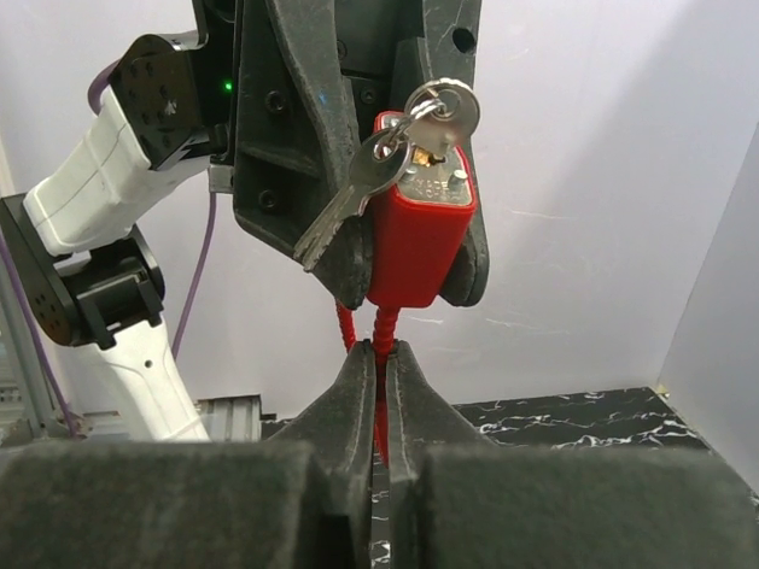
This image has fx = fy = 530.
Is the key located at (444, 112) positioned to the left or right of the gripper in this frame?
Right.
I'd like the distance from the camera to the key located at (444, 112).
3.8in.
How far must I translate sideways so my jaws align with the red padlock located at (419, 238)?
Right 0.3in.
